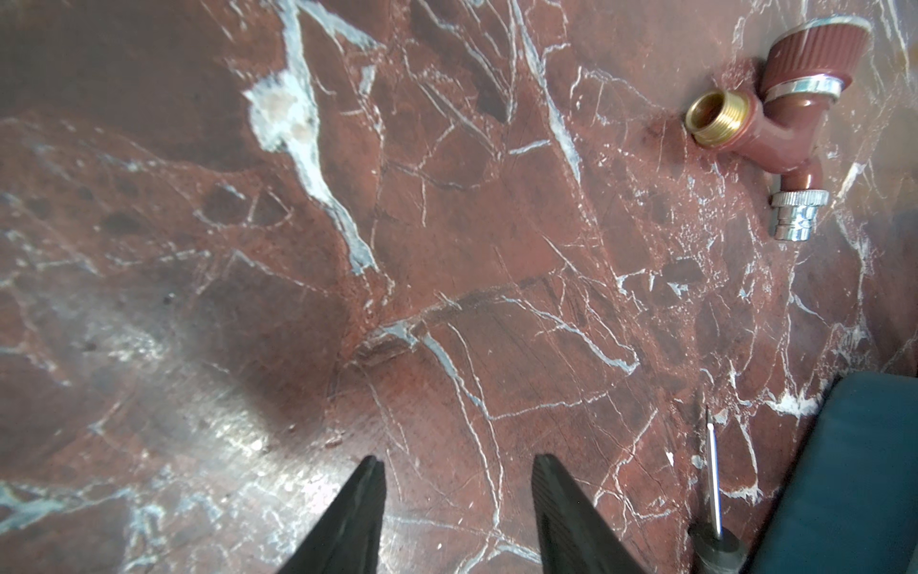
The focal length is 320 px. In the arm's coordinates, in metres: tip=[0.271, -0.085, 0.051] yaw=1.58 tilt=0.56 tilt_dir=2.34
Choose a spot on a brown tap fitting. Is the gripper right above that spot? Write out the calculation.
Brown tap fitting: pixel (770, 132)
Spot straight below the gripper: (417, 408)
Offset right in the image ≈ 0.182 m
Offset up in the image ≈ 0.116 m
Image right, in the arm's axes = (cos(yaw), sin(yaw)) = (cos(1.58), sin(1.58)) = (-0.009, 1.000)
Image up, in the arm's axes = (-sin(yaw), cos(yaw)) = (-1.000, -0.009)
Move = offset right × image right + offset up × image up = 0.182 × (-0.009, 1.000) + 0.116 × (-1.000, -0.009) = (-0.118, 0.181) m
Target = tip + move = (0.271, -0.085) + (-0.118, 0.181) = (0.153, 0.096) m
Length of the move = √((-0.118)² + 0.181²) = 0.216 m
Lined up (within 0.02 m)? 0.216 ≥ 0.02, so no
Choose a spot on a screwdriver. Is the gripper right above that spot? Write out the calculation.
Screwdriver: pixel (718, 546)
Spot straight below the gripper: (417, 408)
Offset right in the image ≈ 0.172 m
Offset up in the image ≈ -0.102 m
Image right, in the arm's axes = (cos(yaw), sin(yaw)) = (cos(1.58), sin(1.58)) = (-0.009, 1.000)
Image up, in the arm's axes = (-sin(yaw), cos(yaw)) = (-1.000, -0.009)
Move = offset right × image right + offset up × image up = 0.172 × (-0.009, 1.000) + (-0.102) × (-1.000, -0.009) = (0.100, 0.173) m
Target = tip + move = (0.271, -0.085) + (0.100, 0.173) = (0.371, 0.088) m
Length of the move = √(0.100² + 0.173²) = 0.200 m
Lined up (within 0.02 m)? 0.200 ≥ 0.02, so no
